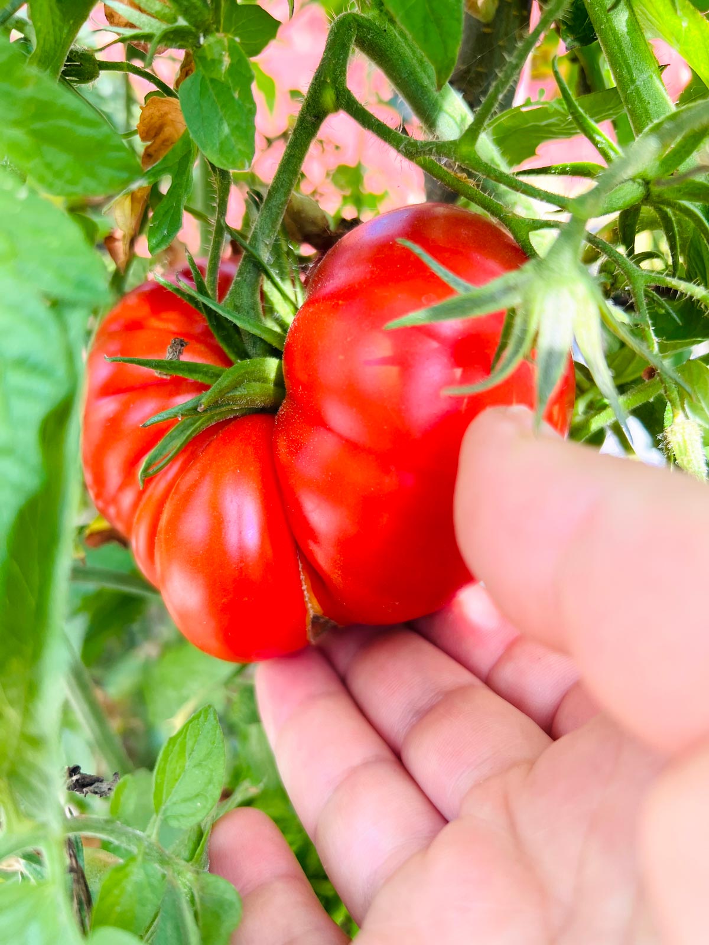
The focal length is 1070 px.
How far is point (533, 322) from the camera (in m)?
0.18
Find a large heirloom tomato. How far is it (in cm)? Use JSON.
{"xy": [321, 446], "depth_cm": 22.8}
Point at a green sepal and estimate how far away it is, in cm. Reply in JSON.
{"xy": [469, 303], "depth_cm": 17.8}
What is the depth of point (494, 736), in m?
0.27
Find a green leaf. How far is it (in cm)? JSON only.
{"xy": [221, 104], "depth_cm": 20.0}
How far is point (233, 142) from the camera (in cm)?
20.0
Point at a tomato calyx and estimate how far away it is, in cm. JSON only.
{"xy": [215, 404], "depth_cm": 23.8}
